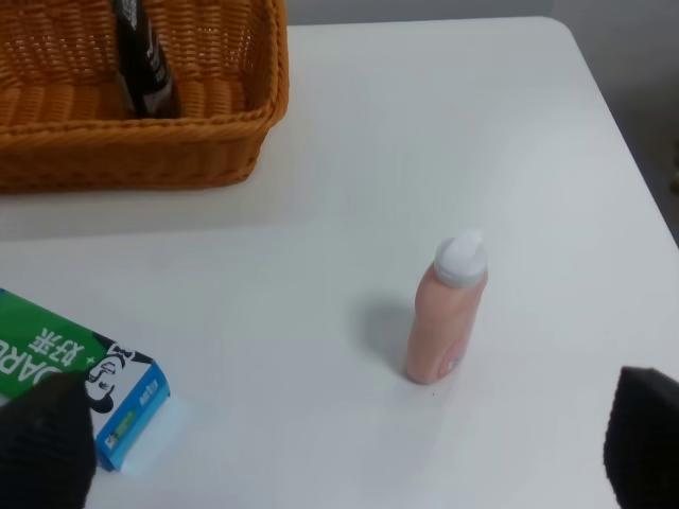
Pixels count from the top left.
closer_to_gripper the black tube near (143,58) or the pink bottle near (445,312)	the pink bottle
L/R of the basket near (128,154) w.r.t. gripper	left
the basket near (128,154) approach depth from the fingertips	14 inches
